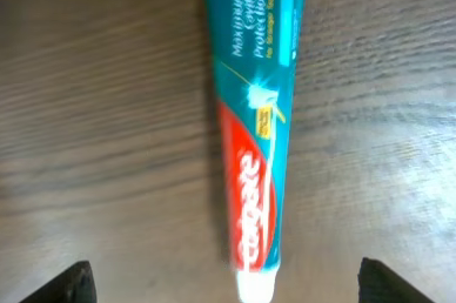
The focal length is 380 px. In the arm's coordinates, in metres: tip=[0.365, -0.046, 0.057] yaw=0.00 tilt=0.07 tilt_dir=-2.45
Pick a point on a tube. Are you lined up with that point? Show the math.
Tube: pixel (255, 120)
Spot straight below the gripper: (225, 177)
Offset right in the image: about 0.010 m
Offset up in the image: about 0.023 m
Image right, in the arm's axes = (cos(yaw), sin(yaw)) = (cos(0.00), sin(0.00)) = (1.000, 0.000)
Image up, in the arm's axes = (-sin(yaw), cos(yaw)) = (0.000, 1.000)
Move = offset right * image right + offset up * image up = 0.010 * (1.000, 0.000) + 0.023 * (0.000, 1.000) = (0.010, 0.023) m
Goal = tip + move = (0.365, -0.046) + (0.010, 0.023) = (0.375, -0.023) m
Length of the move = sqrt(0.010^2 + 0.023^2) = 0.025 m
Lined up (within 0.02 m)? 0.025 >= 0.02, so no
